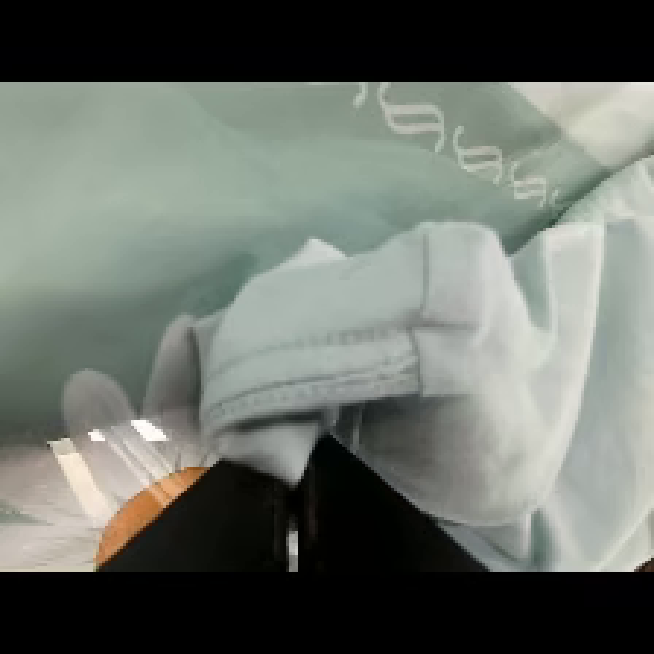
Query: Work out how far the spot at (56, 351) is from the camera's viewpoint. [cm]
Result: 13.1 cm, roughly.
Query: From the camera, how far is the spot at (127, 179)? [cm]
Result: 12.2 cm or so.
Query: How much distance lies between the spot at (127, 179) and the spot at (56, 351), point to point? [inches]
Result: Around 1.4 in, point to point.
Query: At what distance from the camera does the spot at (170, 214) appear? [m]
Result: It's about 0.132 m away.
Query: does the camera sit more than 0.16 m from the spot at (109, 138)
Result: Nope.
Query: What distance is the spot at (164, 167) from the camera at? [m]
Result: The camera is 0.126 m from the spot at (164, 167).
